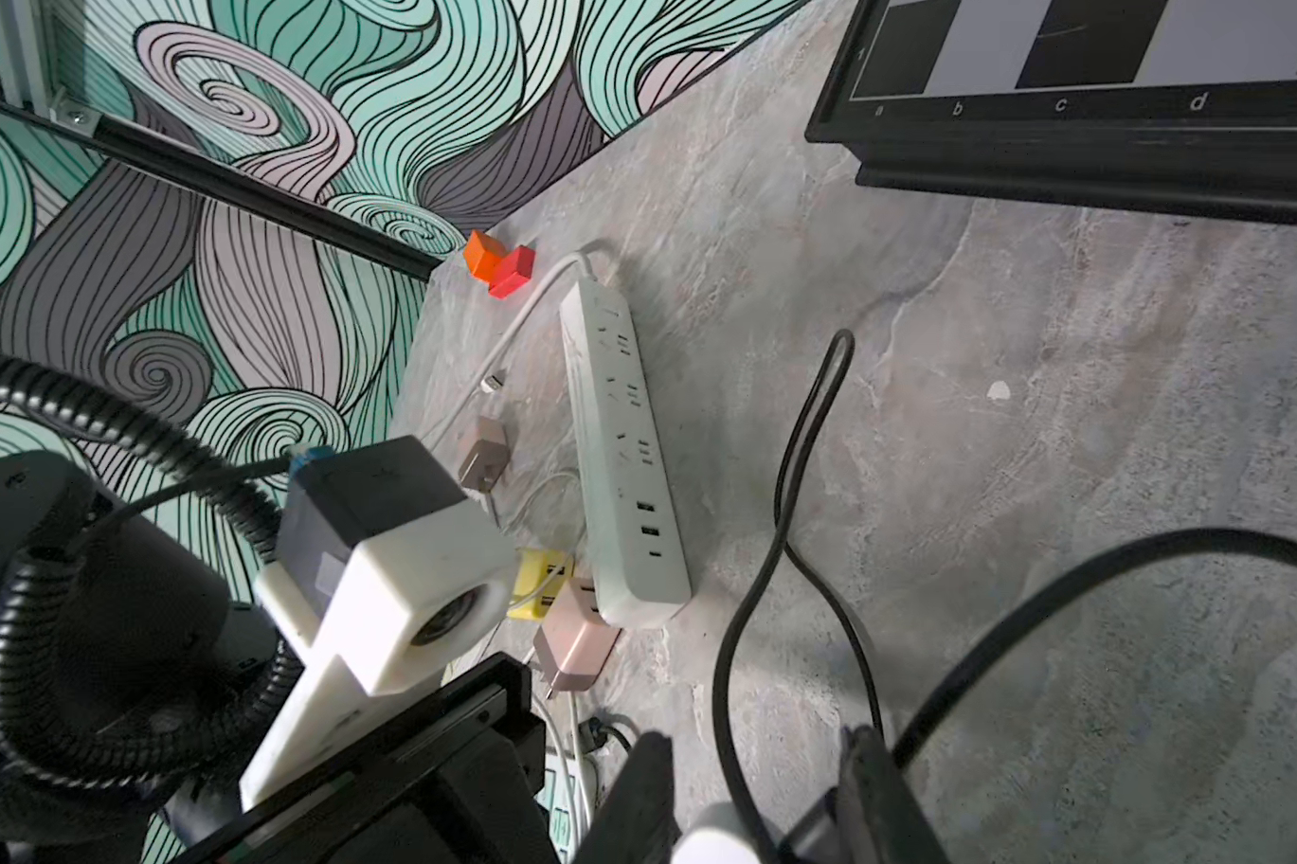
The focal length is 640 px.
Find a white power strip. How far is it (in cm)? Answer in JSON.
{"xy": [635, 547], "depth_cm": 32.0}
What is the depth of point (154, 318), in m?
0.712
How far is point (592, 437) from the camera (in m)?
0.357
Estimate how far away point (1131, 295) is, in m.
0.217
